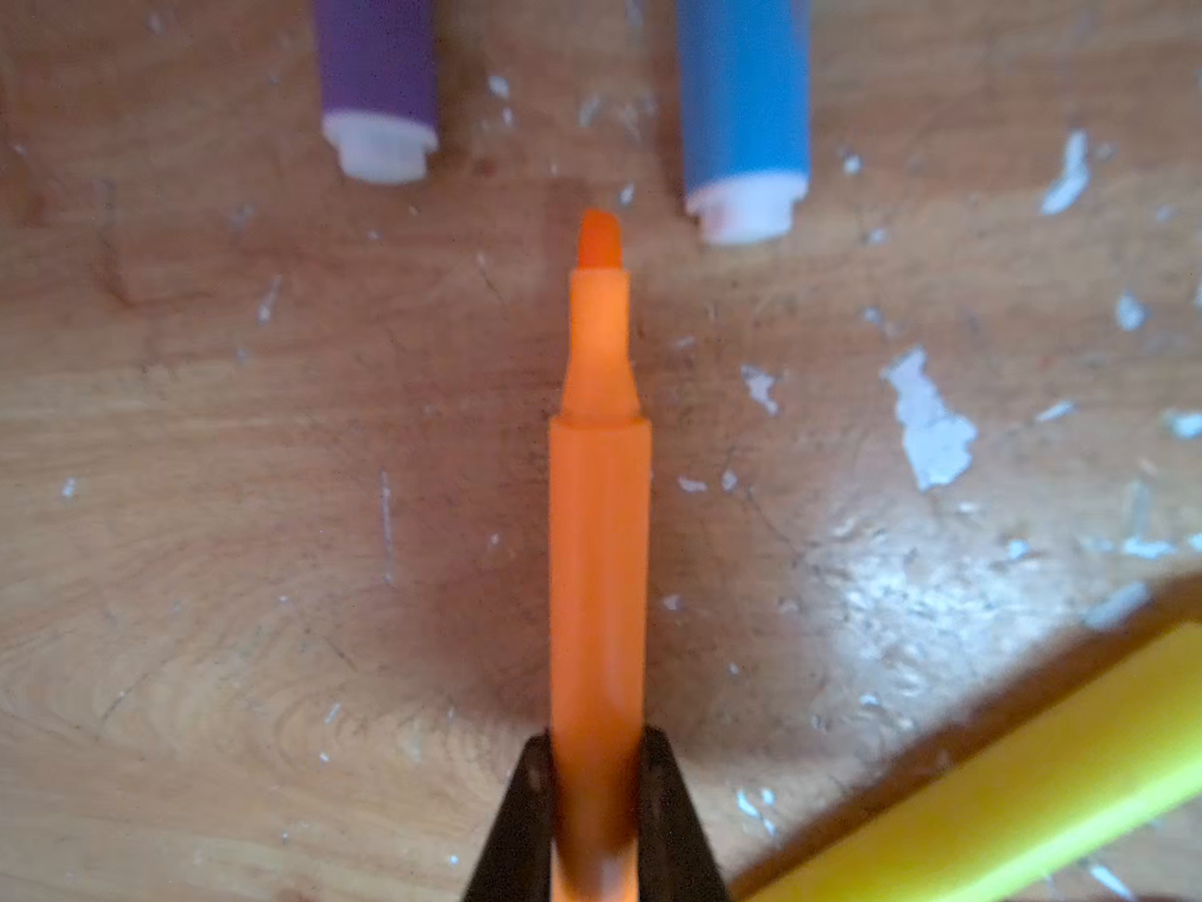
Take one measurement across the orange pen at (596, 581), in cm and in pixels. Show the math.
Actual size ≈ 1.4 cm
Opposite edges: (550, 581), (645, 581)
Size in pixels = 645 - 550 = 95 px
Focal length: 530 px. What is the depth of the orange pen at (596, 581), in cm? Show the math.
Distance = focal length × actual size / size in pixels = 530 × 1.4 / 95 = 7.8 cm
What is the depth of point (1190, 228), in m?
0.069
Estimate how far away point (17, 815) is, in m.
0.148
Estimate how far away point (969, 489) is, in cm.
8.1
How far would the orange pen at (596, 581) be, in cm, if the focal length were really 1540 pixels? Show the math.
Distance = focal length × actual size / size in pixels = 1540 × 1.4 / 95 = 22.7 cm
